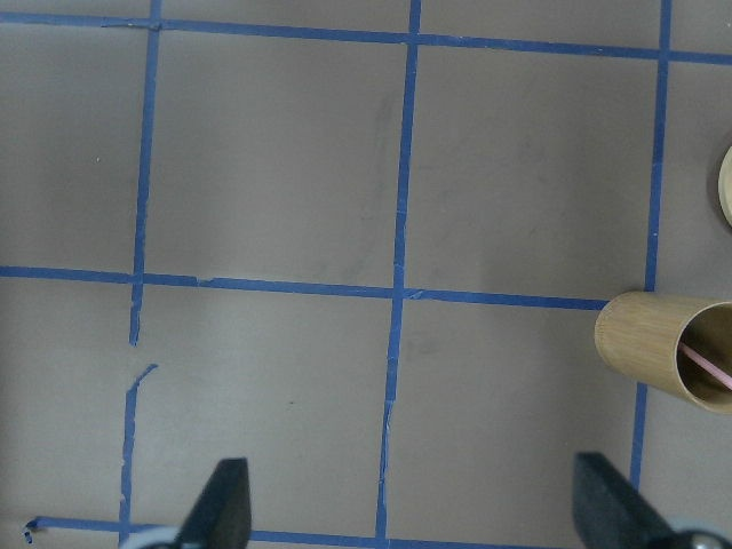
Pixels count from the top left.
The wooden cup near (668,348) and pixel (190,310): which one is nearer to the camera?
the wooden cup near (668,348)
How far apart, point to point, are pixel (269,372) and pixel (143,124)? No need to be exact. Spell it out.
twenty-six centimetres
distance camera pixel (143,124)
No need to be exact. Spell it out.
fifty centimetres
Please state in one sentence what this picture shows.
The picture shows a grey surface marked with a grid of blue lines, with a tan, hollow cylindrical object containing something pink lying at the right, part of a pale object at the right edge, and dark gripper fingers at the bottom.
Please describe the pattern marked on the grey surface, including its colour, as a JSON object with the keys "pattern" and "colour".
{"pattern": "grid of lines", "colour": "blue"}
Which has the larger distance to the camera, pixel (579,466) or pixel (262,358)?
pixel (262,358)
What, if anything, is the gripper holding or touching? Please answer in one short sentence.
The gripper is not holding anything.
